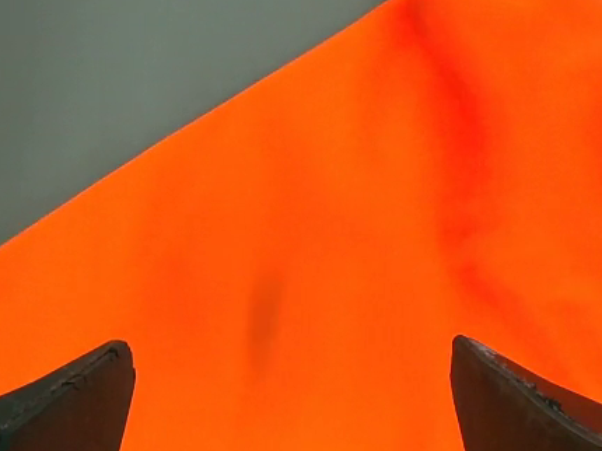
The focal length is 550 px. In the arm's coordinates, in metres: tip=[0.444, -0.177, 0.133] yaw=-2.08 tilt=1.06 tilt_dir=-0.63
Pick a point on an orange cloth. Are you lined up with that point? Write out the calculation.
Orange cloth: at (482, 165)
Where the gripper would land if it went straight down: (246, 362)
Error right in the picture ≈ 0.110 m
Error up in the picture ≈ 0.094 m
Picture right, in the arm's axes = (cos(yaw), sin(yaw)) = (cos(-2.08), sin(-2.08)) = (-0.487, -0.873)
Picture up, in the arm's axes = (-sin(yaw), cos(yaw)) = (0.873, -0.487)
Move = error right × picture right + error up × picture up = 0.110 × (-0.487, -0.873) + 0.094 × (0.873, -0.487) = (0.028, -0.142) m
Target = tip + move = (0.444, -0.177) + (0.028, -0.142) = (0.472, -0.319) m
Distance to move = √(0.028² + (-0.142)²) = 0.145 m
Lined up (within 0.02 m)? 0.145 ≥ 0.02, so no
